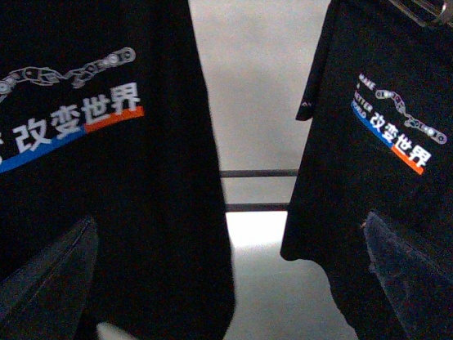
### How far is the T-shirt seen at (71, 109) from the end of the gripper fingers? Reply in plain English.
Distance from the fingertips to the T-shirt seen at (71, 109): 26.6 centimetres.

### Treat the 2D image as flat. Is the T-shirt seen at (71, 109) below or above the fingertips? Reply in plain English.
The T-shirt seen at (71, 109) appears above the fingertips in the 2D image.

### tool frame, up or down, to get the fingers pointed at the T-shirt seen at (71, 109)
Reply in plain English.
Shift down.

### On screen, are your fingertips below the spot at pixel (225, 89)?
Yes.

